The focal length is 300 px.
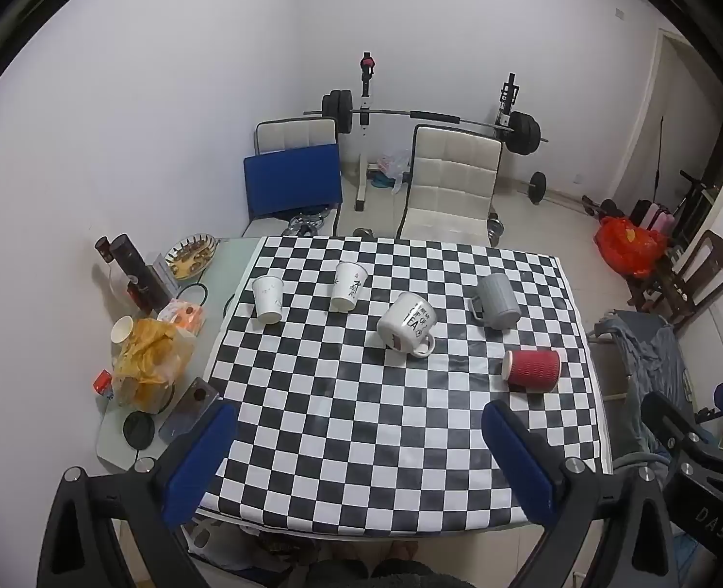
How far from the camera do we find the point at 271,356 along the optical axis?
1.871 ft

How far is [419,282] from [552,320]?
35.0cm

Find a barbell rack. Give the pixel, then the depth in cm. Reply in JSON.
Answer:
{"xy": [428, 116], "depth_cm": 169.4}

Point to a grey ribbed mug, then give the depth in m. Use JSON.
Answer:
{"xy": [499, 301], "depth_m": 0.576}

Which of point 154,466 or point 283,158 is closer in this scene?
point 154,466

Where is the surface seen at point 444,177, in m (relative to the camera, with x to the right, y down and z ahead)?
(0.373, -0.529, 1.240)

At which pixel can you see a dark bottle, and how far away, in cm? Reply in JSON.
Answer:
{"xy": [135, 271], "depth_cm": 49.0}

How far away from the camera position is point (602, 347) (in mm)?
1349

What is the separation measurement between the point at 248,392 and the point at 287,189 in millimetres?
1025

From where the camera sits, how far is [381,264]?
2.392 feet

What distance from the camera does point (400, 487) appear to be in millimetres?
415

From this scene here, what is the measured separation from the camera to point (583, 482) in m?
0.054

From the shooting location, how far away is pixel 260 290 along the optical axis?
60.2 centimetres

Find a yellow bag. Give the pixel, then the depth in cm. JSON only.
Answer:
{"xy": [149, 359], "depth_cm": 39.2}

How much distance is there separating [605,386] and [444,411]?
1.427 m

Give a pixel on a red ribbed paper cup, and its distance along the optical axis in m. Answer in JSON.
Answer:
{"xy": [533, 370], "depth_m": 0.479}

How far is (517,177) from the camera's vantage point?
2293 mm

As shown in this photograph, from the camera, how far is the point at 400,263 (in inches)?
28.79

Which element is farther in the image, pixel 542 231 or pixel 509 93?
pixel 542 231

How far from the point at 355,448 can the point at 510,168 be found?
2.603 meters

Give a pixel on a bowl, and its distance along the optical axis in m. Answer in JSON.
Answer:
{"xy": [193, 257], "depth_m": 0.742}

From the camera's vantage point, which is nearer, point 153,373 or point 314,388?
point 153,373

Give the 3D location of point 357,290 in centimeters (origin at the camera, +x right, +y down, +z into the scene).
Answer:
(-0.8, -0.7, 62.5)
